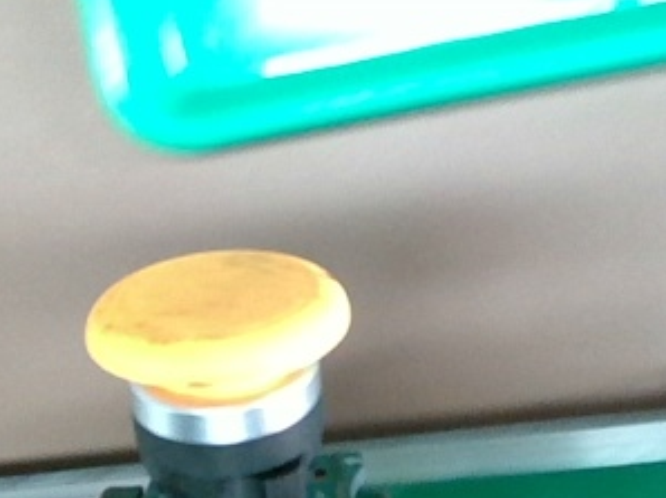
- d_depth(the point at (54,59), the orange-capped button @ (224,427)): 0.181 m
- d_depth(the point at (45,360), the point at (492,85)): 0.049 m
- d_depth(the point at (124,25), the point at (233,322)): 0.162 m
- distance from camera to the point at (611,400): 0.312 m
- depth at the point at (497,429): 0.287 m
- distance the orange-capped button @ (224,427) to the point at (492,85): 0.186 m
